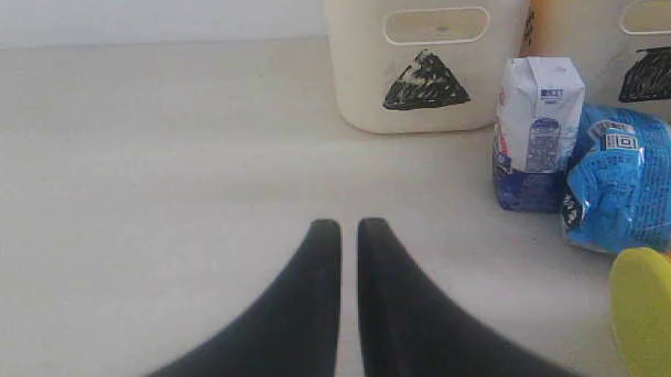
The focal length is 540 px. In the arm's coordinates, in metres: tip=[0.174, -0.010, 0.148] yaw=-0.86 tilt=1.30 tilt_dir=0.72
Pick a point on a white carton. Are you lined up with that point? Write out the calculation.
White carton: pixel (537, 128)
Spot straight below the gripper: below the image
Offset right in the image ~ 0.113 m
Offset up in the image ~ 0.201 m
Image right, in the arm's axes = (cos(yaw), sin(yaw)) = (cos(-0.86), sin(-0.86)) = (0.652, -0.758)
Image up, in the arm's axes = (-sin(yaw), cos(yaw)) = (0.758, 0.652)
Move = offset right * image right + offset up * image up = 0.113 * (0.652, -0.758) + 0.201 * (0.758, 0.652) = (0.226, 0.045) m
New position = tip + move = (0.174, -0.010) + (0.226, 0.045) = (0.400, 0.035) m
Distance to move = sqrt(0.226**2 + 0.045**2) = 0.230 m
Lined up (within 0.02 m)? 0.230 >= 0.02, so no
